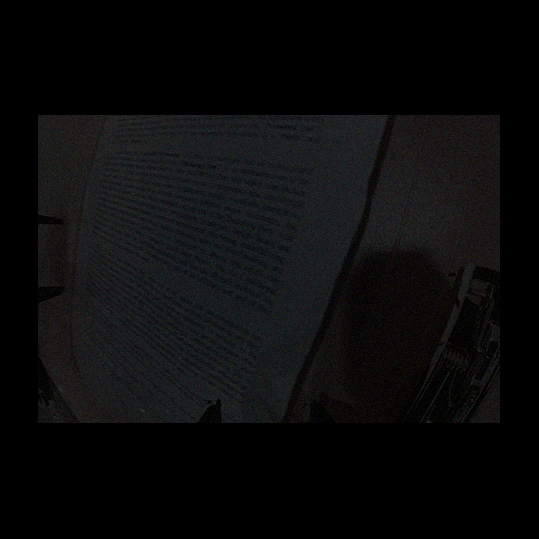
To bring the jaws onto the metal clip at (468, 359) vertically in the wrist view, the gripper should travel 3.3 centimeters up.
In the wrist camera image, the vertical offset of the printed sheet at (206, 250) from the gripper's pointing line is 5.0 centimeters up.
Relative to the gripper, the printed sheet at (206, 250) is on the left.
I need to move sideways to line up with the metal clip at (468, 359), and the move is 7.1 centimeters to the right.
